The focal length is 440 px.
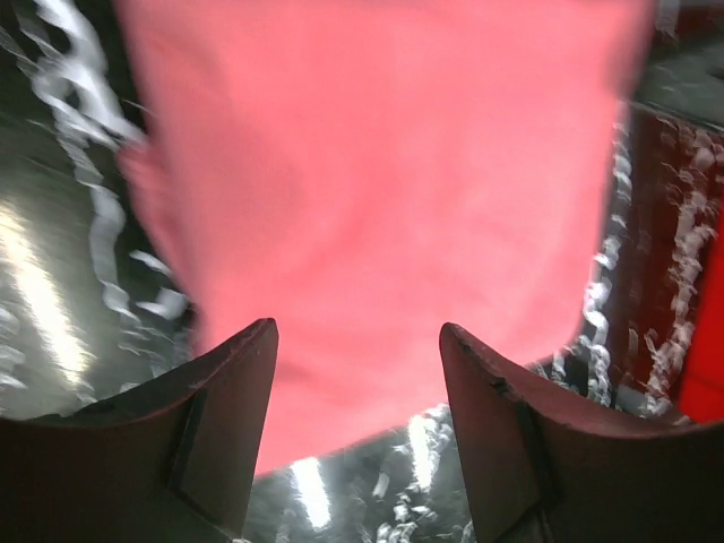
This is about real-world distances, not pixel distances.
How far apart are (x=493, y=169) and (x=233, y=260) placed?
0.459 feet

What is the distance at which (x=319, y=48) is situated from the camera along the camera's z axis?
18.0 cm

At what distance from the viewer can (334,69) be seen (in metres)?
0.18

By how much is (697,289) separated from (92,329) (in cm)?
52.9

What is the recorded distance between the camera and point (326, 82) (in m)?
0.18

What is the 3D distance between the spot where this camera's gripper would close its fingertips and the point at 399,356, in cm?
9.8

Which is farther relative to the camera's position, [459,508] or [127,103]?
[459,508]

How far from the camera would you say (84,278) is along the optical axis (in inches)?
7.13

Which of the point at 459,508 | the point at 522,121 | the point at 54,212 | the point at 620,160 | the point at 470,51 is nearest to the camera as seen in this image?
the point at 54,212

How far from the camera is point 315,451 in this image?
0.24m

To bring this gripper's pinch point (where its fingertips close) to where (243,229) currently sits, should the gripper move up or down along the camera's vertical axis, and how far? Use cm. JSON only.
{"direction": "up", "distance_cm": 3.9}

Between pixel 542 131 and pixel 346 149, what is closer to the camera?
pixel 346 149

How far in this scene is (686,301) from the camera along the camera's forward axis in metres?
0.44

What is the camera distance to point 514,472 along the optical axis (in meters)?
0.08

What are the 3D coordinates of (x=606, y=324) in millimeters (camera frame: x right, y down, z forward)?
(214, 43, 385)

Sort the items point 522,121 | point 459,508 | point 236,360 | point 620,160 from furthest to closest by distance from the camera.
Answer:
point 459,508
point 620,160
point 522,121
point 236,360

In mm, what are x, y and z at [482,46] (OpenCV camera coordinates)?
(56, -108, 207)

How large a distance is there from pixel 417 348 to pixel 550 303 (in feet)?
0.35

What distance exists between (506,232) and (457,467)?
7.86 inches

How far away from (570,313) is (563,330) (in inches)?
0.51

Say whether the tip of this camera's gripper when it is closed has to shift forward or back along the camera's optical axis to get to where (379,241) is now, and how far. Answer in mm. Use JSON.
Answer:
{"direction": "forward", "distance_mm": 67}

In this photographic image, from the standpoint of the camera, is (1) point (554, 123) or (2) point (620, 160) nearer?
(1) point (554, 123)

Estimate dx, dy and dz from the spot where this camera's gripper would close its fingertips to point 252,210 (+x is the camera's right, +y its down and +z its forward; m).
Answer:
(-0.046, -0.047, 0.040)

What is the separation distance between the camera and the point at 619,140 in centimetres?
31.8

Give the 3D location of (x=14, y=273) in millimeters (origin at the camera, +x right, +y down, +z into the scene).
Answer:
(-136, -1, 169)

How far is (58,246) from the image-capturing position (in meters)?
0.17

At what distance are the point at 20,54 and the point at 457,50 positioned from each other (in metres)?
0.17
